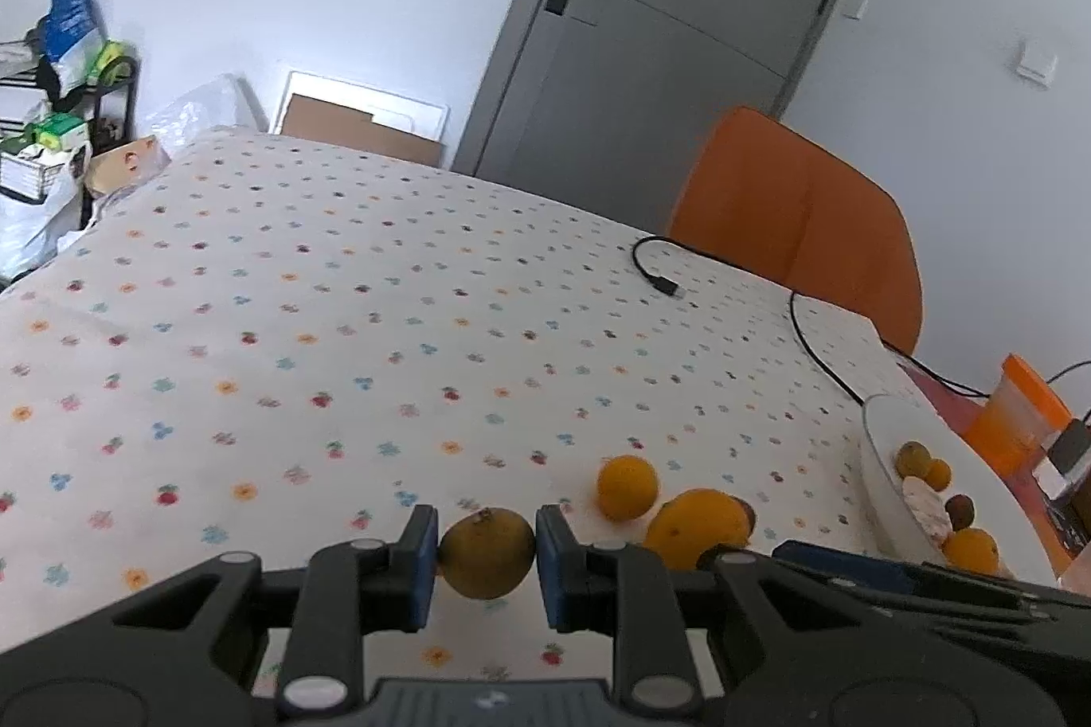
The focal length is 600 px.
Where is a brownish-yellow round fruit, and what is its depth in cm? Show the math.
Position in the image: (489, 549)
Edges: (445, 578), (531, 530)
Size in the image = sqrt((531 - 445)^2 + (578 - 530)^2) = 98 px
Actual size: about 2.3 cm
Depth = focal length * actual size / size in the image = 600 * 2.3 / 98 = 14.1 cm
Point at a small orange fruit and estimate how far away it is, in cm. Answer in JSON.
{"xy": [701, 521], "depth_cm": 19.3}
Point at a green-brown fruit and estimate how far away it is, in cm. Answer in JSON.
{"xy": [914, 459], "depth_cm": 32.1}
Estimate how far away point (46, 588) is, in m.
0.122
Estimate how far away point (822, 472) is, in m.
0.306
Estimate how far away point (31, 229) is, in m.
1.102
